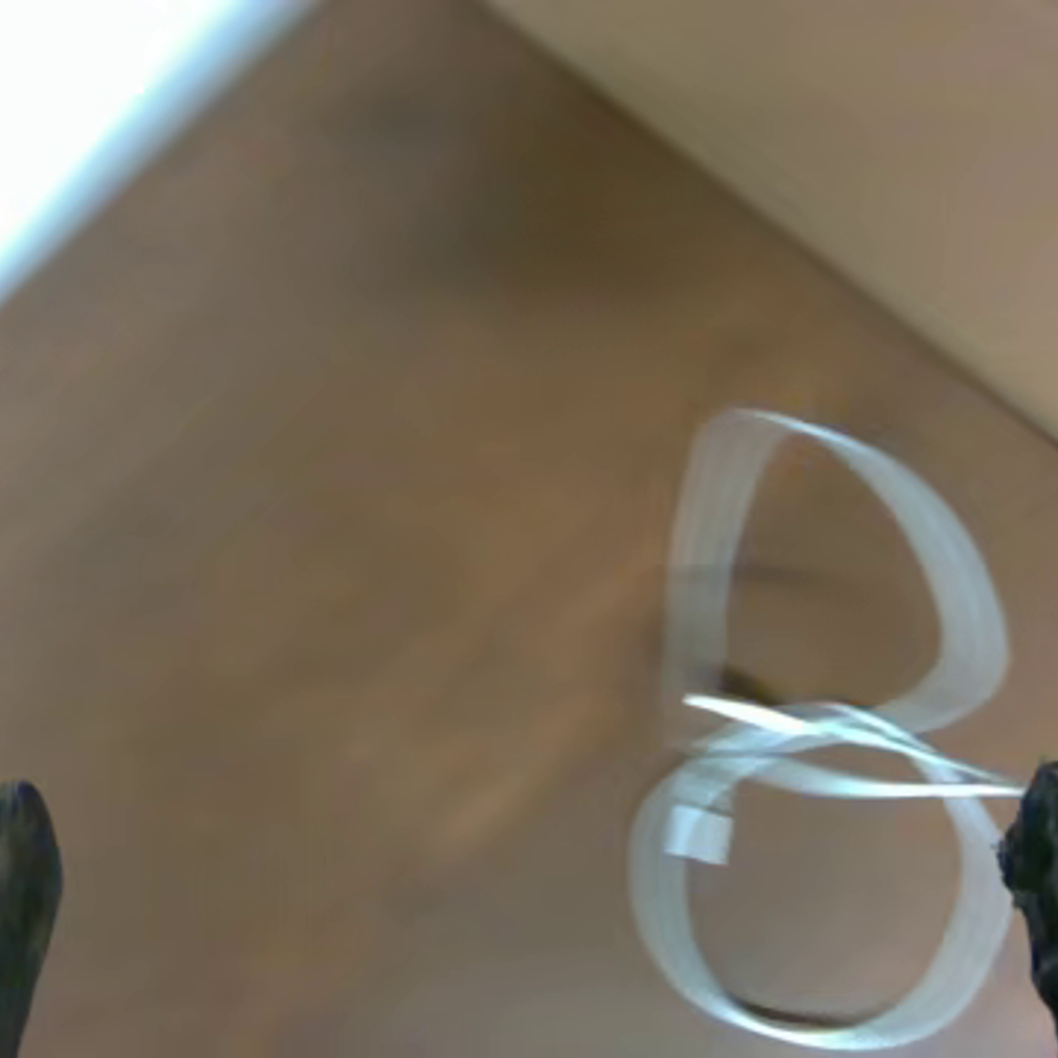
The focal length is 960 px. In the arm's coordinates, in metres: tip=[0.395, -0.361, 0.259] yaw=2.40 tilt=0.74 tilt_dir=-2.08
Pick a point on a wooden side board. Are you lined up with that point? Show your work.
Wooden side board: at (221, 568)
Spot straight below the gripper: (668, 827)
Gap right in the image ≈ -0.182 m
Gap up in the image ≈ 0.103 m
Image right, in the arm's axes = (cos(yaw), sin(yaw)) = (cos(2.40), sin(2.40)) = (-0.737, 0.675)
Image up, in the arm's axes = (-sin(yaw), cos(yaw)) = (-0.675, -0.737)
Move = gap right × image right + gap up × image up = -0.182 × (-0.737, 0.675) + 0.103 × (-0.675, -0.737) = (0.065, -0.199) m
Goal = tip + move = (0.395, -0.361) + (0.065, -0.199) = (0.460, -0.560) m
Distance to move = √(0.065² + (-0.199)²) = 0.209 m
Lined up (within 0.02 m)? 0.209 ≥ 0.02, so no
